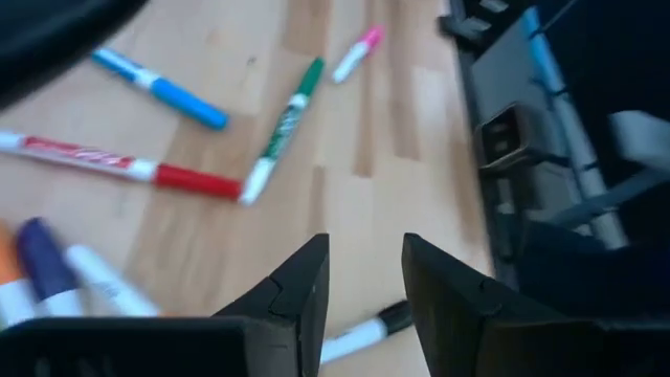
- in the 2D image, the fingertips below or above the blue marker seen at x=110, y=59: Below.
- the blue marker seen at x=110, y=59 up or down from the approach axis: Up.
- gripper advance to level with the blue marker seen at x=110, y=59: 11.7 centimetres.
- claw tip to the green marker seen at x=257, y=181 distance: 11.2 centimetres.
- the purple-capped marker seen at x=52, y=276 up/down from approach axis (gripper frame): 2.8 centimetres down.
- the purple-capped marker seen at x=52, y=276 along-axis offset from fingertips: 2.6 centimetres.
